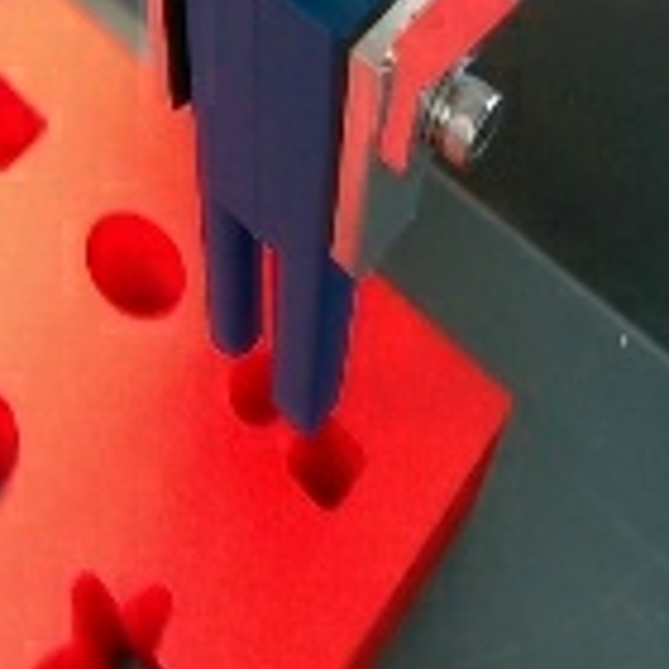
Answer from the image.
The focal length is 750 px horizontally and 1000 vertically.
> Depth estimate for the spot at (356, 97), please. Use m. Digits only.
0.114
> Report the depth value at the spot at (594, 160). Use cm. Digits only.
27.5
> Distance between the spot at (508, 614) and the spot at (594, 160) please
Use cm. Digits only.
12.2
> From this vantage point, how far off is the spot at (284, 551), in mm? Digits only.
198
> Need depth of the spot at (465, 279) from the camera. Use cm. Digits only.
29.8
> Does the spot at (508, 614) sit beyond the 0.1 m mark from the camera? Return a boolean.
True
